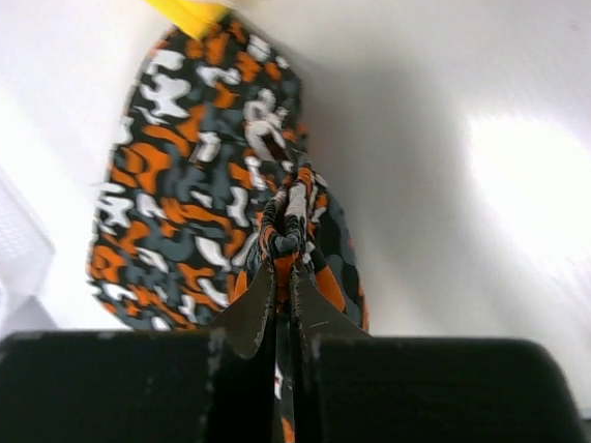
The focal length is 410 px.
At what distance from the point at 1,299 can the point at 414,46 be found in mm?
834

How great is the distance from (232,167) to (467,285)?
23.3cm

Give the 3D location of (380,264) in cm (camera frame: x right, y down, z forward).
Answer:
(8.0, 3.9, 37.0)

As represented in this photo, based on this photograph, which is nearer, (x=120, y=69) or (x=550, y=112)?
(x=550, y=112)

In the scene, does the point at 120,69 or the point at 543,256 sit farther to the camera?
the point at 120,69

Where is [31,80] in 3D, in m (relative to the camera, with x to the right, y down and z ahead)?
(-0.368, -0.197, 0.537)

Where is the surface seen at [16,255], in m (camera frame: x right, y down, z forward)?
(-0.487, 0.058, 0.673)

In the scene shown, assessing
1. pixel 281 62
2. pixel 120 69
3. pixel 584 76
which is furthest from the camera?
pixel 120 69

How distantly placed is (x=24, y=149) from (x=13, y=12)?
0.214m

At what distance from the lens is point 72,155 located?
1.827 feet

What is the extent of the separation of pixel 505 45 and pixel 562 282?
0.583ft

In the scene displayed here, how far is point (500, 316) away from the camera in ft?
1.088

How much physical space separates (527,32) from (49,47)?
1.732 feet

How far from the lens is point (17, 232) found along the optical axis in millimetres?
664

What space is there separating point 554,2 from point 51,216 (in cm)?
72.3

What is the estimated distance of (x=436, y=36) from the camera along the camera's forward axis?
27.2 centimetres

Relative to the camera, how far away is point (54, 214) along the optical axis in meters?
0.654

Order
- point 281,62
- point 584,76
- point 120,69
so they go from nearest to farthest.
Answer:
1. point 584,76
2. point 281,62
3. point 120,69

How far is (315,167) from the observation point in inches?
14.07

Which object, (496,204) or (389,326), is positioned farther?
(389,326)

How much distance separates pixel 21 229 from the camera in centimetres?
66.6

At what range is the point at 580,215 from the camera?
0.272 meters

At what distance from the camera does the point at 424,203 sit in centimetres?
32.4
